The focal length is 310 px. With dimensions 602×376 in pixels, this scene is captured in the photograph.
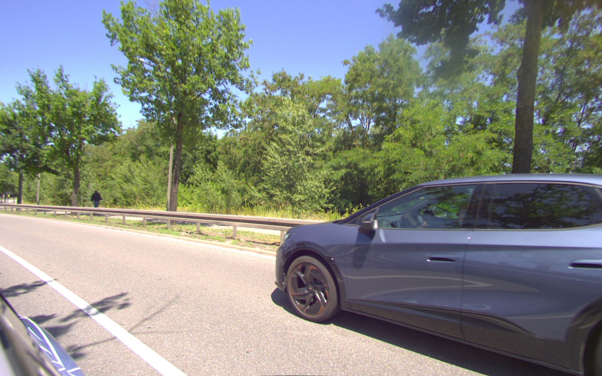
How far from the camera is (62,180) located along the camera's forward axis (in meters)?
33.9

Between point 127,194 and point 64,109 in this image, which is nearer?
point 64,109

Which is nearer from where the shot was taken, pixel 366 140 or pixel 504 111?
pixel 504 111

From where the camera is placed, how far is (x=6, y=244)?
9.42m

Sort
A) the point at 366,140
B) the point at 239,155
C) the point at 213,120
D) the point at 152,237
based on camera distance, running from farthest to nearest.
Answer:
the point at 239,155 → the point at 366,140 → the point at 213,120 → the point at 152,237

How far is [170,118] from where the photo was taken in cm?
1289

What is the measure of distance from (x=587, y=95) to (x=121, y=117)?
27.4 metres

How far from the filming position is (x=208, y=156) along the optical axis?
130ft

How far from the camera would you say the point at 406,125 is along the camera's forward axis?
56.8 ft

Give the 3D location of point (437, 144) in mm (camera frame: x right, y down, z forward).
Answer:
(6642, -1937, 14696)

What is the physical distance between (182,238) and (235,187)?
1090 centimetres

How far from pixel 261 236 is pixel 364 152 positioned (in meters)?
11.1

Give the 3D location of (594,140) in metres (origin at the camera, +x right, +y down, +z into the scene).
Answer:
(15.35, -2.35, 16.12)

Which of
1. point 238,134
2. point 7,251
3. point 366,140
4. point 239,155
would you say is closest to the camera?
point 7,251

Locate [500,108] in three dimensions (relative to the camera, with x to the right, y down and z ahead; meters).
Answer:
(10.14, -3.79, 15.51)

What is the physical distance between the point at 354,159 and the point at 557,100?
1053cm

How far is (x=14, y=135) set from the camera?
86.5ft

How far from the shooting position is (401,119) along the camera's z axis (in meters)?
18.5

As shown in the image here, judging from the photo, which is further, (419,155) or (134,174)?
(134,174)

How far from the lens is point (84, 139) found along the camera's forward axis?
2055 cm

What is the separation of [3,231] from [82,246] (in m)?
7.55

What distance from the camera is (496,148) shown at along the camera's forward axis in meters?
15.7

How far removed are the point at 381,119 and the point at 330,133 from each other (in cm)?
1100
